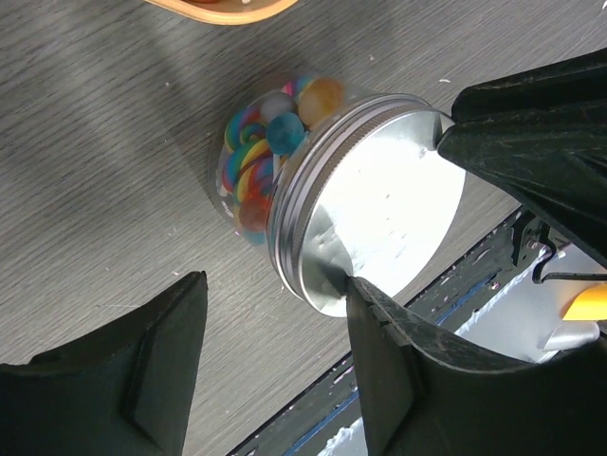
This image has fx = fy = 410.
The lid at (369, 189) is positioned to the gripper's right.
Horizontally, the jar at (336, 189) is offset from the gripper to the right.
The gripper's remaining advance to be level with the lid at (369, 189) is 12 millimetres.
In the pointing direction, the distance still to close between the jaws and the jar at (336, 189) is 6 millimetres.
